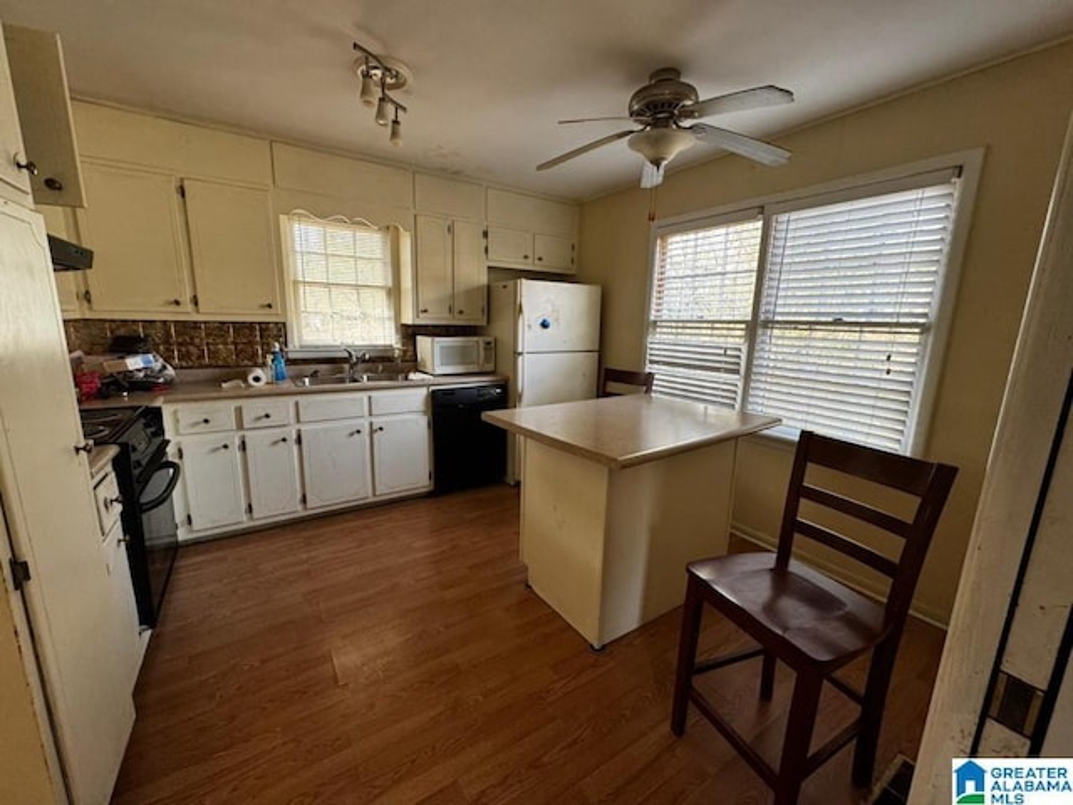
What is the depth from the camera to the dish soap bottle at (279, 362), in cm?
302.1
